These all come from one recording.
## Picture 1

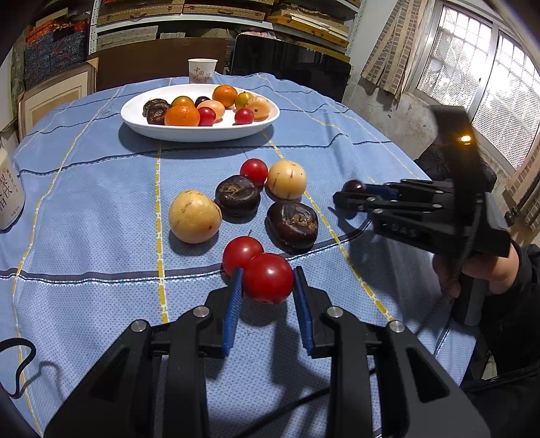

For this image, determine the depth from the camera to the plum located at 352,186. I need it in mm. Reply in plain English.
I'd estimate 210 mm.
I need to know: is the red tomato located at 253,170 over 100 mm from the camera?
Yes.
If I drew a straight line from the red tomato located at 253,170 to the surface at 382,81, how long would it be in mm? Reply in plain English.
1583 mm
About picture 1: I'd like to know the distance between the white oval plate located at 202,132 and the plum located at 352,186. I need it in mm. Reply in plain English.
My estimate is 175 mm.
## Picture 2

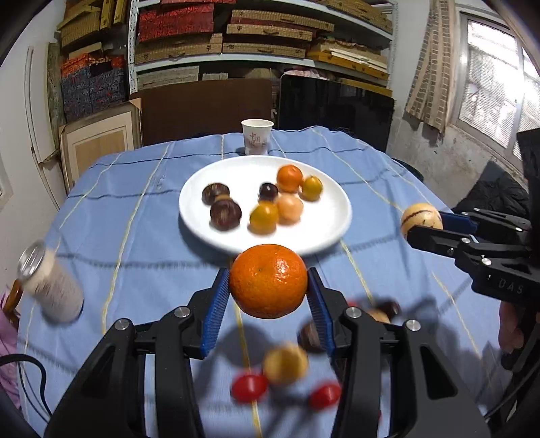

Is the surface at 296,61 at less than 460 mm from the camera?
No.
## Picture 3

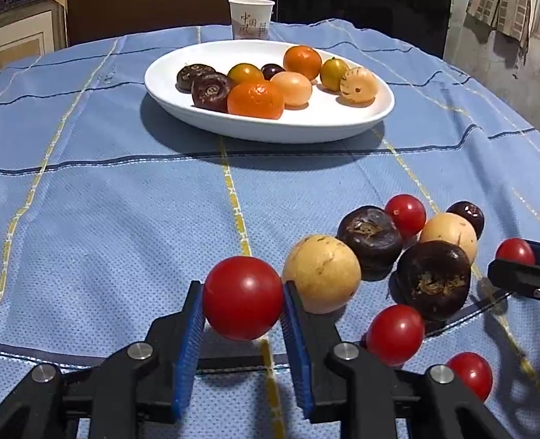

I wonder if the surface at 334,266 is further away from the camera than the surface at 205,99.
No.
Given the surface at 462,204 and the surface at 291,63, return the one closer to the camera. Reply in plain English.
Closer: the surface at 462,204
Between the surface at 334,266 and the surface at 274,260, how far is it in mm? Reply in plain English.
approx 52 mm
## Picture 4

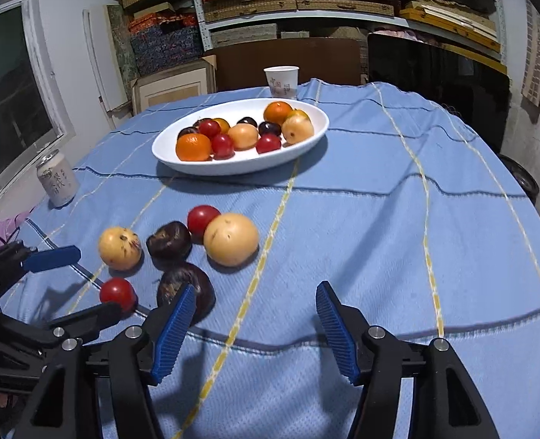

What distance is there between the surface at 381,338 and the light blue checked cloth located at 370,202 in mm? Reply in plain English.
I'd say 172 mm.
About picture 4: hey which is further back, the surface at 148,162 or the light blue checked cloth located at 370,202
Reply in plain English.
The surface at 148,162.
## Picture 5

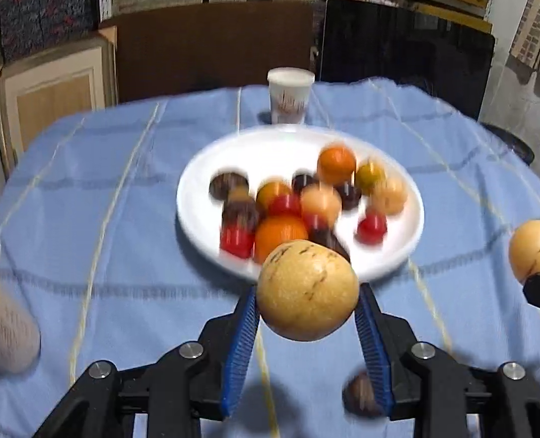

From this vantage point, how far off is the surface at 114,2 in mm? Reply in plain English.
930 mm from the camera.
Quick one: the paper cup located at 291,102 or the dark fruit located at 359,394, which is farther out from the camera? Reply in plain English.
The paper cup is further away.
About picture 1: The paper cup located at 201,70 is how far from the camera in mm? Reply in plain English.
Depth: 369 mm.
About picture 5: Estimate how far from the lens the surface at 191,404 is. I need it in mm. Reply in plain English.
Roughly 64 mm.
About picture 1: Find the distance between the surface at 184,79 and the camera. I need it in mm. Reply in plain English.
Somewhere near 469 mm.
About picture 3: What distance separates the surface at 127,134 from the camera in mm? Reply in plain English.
Its depth is about 259 mm.
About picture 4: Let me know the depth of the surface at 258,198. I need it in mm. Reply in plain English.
Approximately 241 mm.
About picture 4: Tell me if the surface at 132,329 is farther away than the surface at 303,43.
No.
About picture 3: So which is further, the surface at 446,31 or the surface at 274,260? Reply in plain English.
The surface at 446,31 lies farther out.
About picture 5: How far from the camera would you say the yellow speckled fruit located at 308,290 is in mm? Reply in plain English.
Approximately 97 mm.
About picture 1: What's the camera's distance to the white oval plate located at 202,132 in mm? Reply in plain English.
I'd estimate 208 mm.
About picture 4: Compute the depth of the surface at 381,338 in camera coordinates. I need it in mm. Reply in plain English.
That's 71 mm.
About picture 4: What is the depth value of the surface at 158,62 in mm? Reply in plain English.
Its depth is about 1243 mm.
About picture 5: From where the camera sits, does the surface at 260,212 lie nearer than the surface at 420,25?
Yes.
